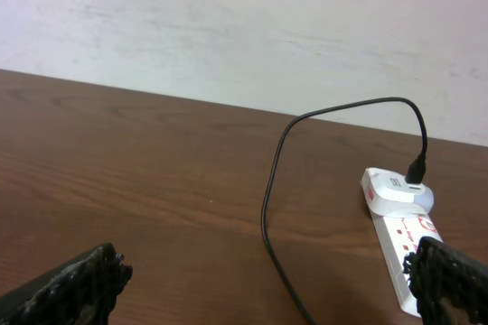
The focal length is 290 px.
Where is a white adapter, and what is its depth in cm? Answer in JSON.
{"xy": [400, 201], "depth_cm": 32.9}
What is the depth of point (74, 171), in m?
0.376
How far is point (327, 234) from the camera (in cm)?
33.0
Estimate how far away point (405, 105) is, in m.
0.583
